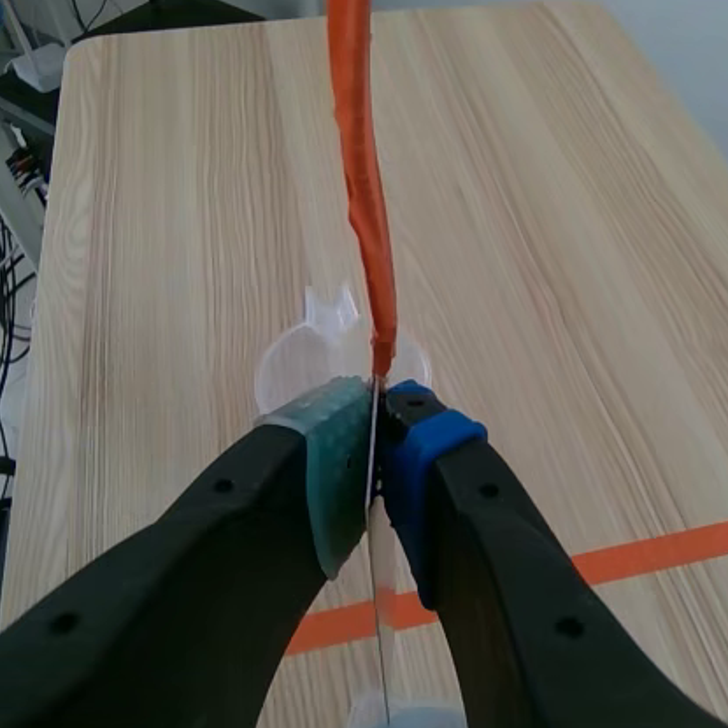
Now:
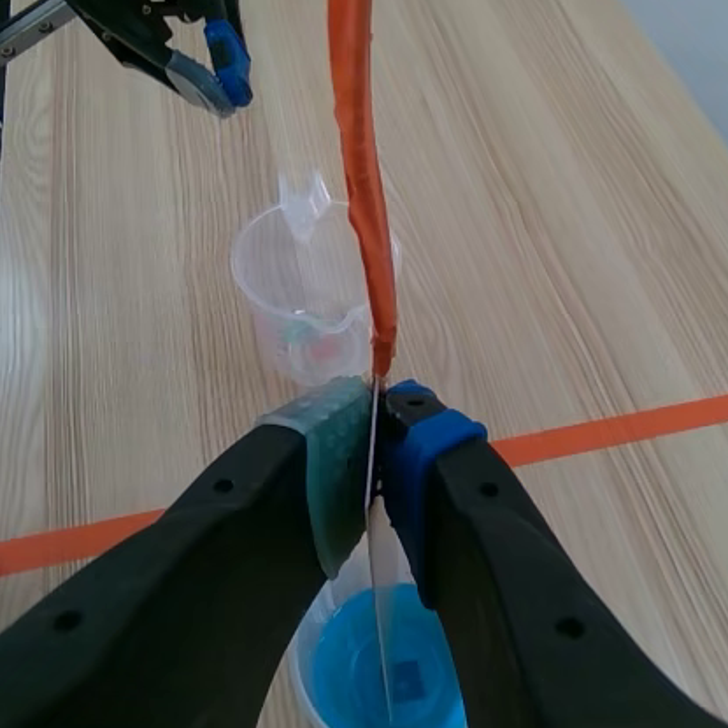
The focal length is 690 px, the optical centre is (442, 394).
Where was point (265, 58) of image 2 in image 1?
[302, 156]
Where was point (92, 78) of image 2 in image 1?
[130, 177]
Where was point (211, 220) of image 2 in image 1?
[241, 322]
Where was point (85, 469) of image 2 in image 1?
hidden
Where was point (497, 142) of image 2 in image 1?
[534, 232]
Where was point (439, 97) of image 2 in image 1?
[474, 185]
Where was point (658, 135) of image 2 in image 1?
[703, 219]
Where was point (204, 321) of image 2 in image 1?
[231, 433]
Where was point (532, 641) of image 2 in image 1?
on the gripper
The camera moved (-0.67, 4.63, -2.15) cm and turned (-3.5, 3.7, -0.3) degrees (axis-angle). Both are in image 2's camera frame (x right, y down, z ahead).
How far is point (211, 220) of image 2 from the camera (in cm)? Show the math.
Match in image 1: (241, 322)
Lens distortion: small
Corrected for the turn = (241, 322) rotated by (3.5, -3.7, 0.3) degrees = (190, 276)
Shift in y = 276 − 220 = 56 px
Pixels from centre = 276 − 394 = -118 px
Depth = (focal length × move down − pixels from centre × move ahead) ÷ shift = (690 × 4.63 − (-118) × (-2.15)) ÷ 56 = (3194.7 − 253.7) ÷ 56 = 2941 ÷ 56 = 52.5 cm
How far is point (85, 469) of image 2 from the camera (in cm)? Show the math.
Match in image 1: hidden, so can't triangulate
Depth by eye ≈ 40.2 cm
